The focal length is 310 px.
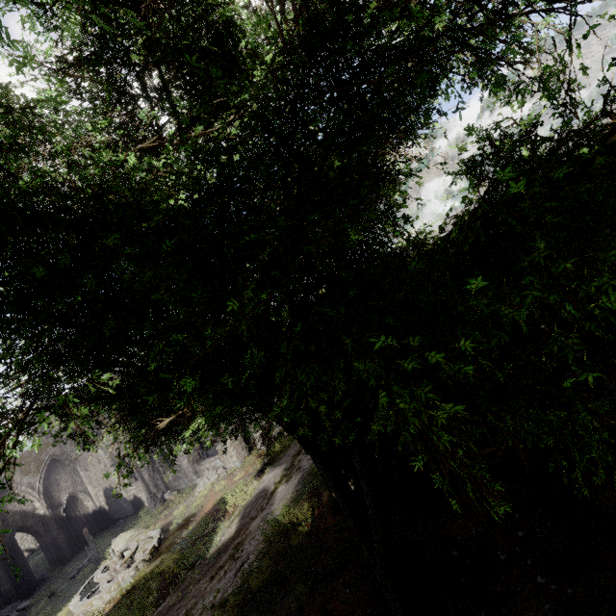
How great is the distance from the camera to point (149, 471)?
2533 cm

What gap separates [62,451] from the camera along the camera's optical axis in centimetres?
2936

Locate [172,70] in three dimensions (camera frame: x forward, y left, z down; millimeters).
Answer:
(4359, 1914, -3358)

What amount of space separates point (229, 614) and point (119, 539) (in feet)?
46.0

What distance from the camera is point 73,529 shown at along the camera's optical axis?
27.7 metres

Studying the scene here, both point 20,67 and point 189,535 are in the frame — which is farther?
point 189,535

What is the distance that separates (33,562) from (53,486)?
13.4 m

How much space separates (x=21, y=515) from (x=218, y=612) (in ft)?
89.6

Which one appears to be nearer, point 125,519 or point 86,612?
point 86,612

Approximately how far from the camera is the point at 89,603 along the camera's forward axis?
13.4m

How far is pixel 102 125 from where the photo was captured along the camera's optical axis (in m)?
2.59

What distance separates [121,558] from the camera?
15.5m

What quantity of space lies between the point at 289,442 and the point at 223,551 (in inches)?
298

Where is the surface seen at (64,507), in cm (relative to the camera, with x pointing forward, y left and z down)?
(2766, 2191, 1793)

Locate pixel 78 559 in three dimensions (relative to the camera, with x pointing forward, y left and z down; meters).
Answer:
(23.64, 17.62, 19.32)

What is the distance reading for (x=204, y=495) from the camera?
62.0ft

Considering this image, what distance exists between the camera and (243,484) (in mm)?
17141

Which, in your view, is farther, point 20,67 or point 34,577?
point 34,577

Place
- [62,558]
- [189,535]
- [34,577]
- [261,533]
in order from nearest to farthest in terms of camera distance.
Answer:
[261,533], [189,535], [34,577], [62,558]

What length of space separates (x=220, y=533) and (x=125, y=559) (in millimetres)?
5752

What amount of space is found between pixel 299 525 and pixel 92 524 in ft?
96.2

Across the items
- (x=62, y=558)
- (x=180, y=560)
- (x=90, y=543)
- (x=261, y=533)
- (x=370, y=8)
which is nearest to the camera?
(x=370, y=8)

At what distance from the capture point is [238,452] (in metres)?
20.8
